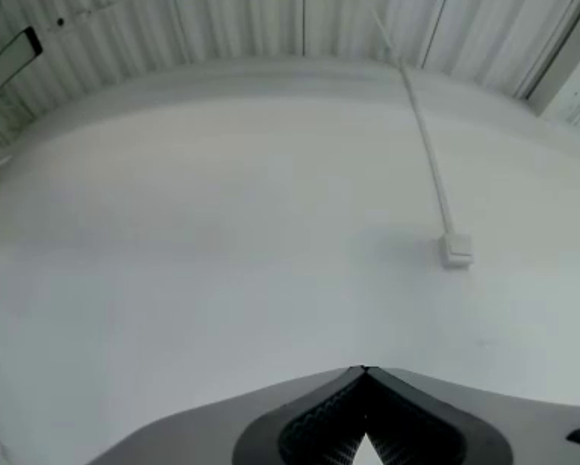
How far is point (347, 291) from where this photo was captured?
0.512 meters

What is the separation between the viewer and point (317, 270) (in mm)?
550

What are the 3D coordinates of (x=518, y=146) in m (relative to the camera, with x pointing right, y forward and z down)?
(1.026, 0.694, -0.454)

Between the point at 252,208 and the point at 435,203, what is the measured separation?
54.5 centimetres

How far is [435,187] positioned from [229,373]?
77.4 centimetres

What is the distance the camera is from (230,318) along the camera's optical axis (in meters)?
0.527

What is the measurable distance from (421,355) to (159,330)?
0.629 meters

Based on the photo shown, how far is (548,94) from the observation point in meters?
0.712

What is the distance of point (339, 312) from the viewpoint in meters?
0.492

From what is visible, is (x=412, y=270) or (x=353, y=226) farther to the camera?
(x=353, y=226)

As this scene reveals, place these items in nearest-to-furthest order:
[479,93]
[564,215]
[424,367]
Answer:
1. [424,367]
2. [564,215]
3. [479,93]

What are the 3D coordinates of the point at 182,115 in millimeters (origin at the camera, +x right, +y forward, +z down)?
(-499, 997, -512)

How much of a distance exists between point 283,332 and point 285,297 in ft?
0.263

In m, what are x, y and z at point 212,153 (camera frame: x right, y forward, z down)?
(-0.278, 0.820, -0.274)

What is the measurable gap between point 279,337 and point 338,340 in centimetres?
13.1

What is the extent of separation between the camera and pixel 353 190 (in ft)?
2.154

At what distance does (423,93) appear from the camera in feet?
3.019

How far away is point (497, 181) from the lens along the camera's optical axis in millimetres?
609

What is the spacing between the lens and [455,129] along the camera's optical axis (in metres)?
0.765

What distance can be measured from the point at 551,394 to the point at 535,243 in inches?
19.53

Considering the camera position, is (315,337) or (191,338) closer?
(315,337)

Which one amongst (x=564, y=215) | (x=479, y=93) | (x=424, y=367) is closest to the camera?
(x=424, y=367)
